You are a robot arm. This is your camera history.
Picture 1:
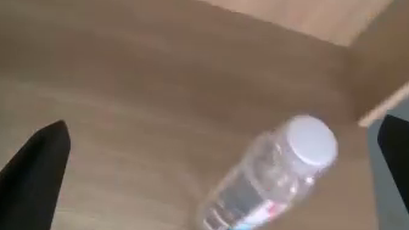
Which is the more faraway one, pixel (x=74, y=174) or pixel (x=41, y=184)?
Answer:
Pixel (x=74, y=174)
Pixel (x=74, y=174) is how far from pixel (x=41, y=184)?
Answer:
32.9 cm
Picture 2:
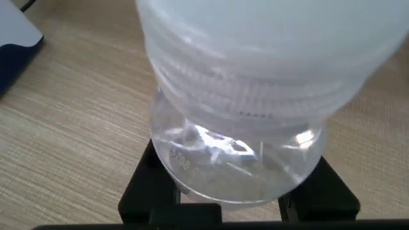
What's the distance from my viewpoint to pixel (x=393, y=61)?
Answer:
27.7 cm
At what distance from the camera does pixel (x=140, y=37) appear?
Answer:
27.2 cm
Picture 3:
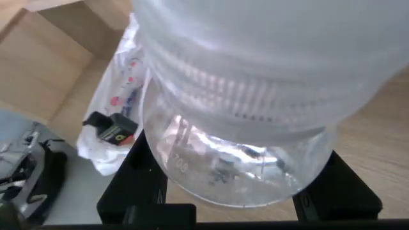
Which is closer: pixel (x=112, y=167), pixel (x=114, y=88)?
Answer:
Pixel (x=112, y=167)
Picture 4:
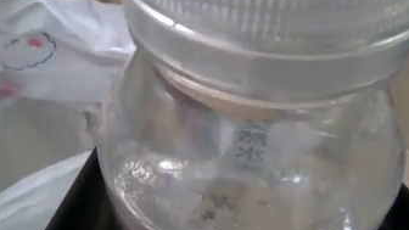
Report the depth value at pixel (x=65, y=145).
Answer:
38.6 cm
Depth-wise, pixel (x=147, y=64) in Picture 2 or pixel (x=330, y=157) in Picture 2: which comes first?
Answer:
Pixel (x=330, y=157) in Picture 2
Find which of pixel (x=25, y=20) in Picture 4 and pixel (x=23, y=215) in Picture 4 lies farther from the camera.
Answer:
Pixel (x=25, y=20) in Picture 4
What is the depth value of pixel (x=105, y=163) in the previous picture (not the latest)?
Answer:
44.1 cm
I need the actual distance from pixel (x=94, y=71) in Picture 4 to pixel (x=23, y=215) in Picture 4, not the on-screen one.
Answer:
15.2 cm
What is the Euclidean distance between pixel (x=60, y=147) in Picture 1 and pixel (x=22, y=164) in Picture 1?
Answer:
1.5 cm
